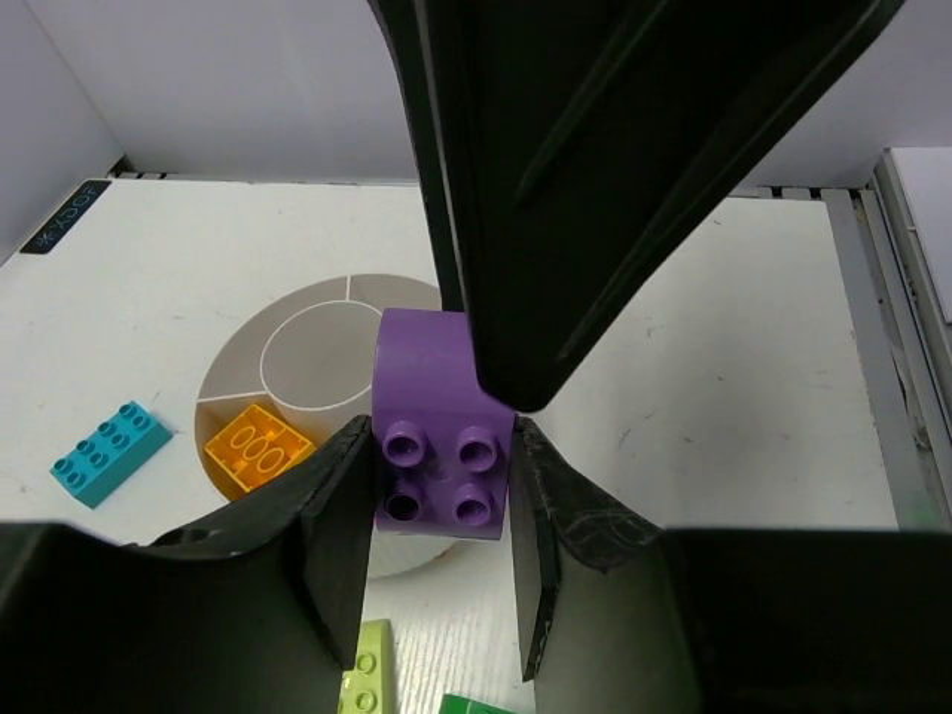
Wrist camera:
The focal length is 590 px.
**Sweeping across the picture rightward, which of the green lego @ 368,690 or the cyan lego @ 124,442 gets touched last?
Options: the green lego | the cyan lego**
the green lego

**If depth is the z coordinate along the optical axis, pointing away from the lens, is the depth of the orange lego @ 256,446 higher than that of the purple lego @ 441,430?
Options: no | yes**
yes

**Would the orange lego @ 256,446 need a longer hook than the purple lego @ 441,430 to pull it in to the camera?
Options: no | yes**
yes

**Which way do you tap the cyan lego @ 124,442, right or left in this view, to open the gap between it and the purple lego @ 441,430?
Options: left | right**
left

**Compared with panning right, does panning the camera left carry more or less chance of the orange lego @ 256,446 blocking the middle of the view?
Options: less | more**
more

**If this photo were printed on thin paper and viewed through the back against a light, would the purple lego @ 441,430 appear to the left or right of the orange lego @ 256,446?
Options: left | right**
left

